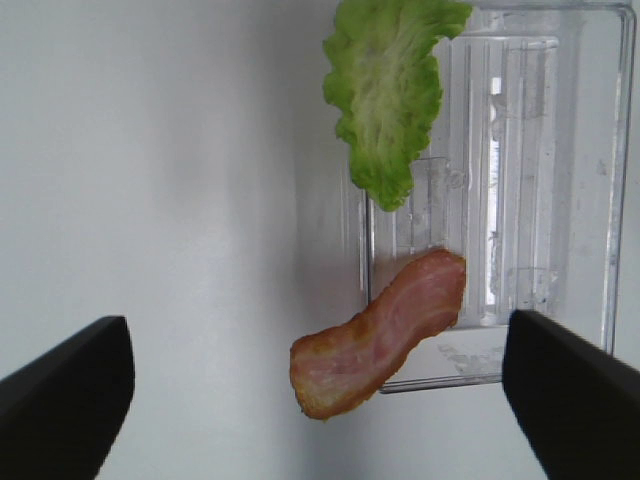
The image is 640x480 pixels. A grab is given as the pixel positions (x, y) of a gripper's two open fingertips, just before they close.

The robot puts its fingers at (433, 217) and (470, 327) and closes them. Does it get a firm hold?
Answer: No

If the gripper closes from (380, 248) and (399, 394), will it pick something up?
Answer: Yes

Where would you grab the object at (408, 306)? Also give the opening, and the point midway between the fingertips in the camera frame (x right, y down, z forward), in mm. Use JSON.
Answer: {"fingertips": [[380, 262], [396, 382]], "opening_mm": 68, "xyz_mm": [37, 56, 263]}

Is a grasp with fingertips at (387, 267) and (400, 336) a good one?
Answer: No

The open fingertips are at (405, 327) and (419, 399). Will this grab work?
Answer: No

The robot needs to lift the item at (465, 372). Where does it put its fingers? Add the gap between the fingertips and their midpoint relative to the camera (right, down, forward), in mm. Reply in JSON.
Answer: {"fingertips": [[450, 317], [461, 388]], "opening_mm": 45, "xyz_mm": [80, 79, 288]}

